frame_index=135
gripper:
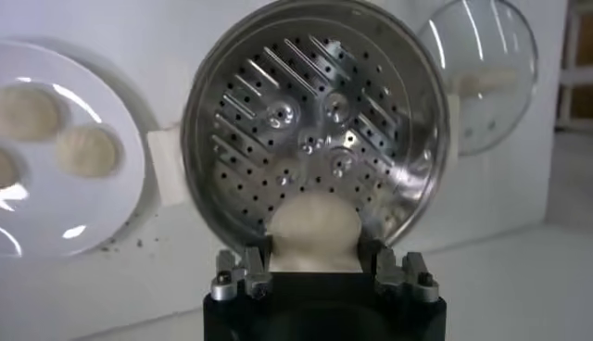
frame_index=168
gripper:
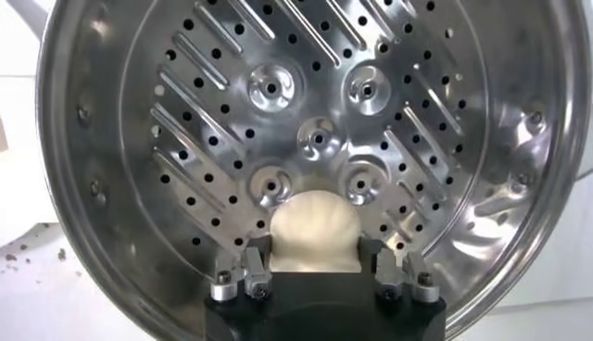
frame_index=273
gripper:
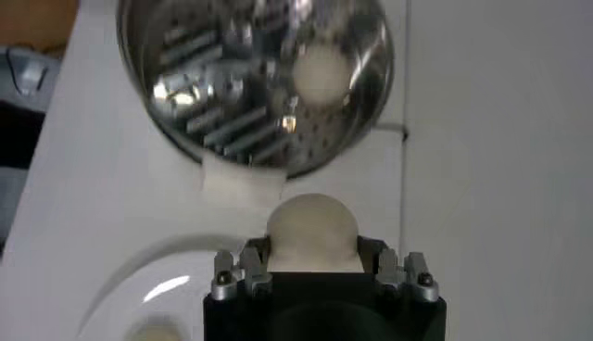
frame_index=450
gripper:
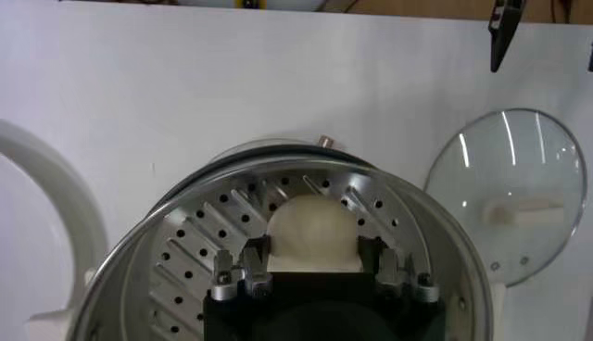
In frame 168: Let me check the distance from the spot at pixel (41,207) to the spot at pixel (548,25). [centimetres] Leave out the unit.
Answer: 48
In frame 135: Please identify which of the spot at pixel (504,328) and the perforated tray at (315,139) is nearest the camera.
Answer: perforated tray at (315,139)
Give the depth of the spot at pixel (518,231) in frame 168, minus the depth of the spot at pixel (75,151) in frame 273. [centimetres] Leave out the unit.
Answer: -23
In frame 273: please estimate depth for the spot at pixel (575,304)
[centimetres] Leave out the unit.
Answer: 36
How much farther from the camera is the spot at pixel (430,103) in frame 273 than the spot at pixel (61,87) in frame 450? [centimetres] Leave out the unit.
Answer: 15
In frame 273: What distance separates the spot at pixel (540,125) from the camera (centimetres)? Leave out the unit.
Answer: 40
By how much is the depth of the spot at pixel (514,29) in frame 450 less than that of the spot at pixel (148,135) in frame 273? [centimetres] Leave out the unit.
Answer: 19
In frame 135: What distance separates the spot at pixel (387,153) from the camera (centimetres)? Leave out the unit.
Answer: 37
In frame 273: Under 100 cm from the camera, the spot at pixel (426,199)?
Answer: yes
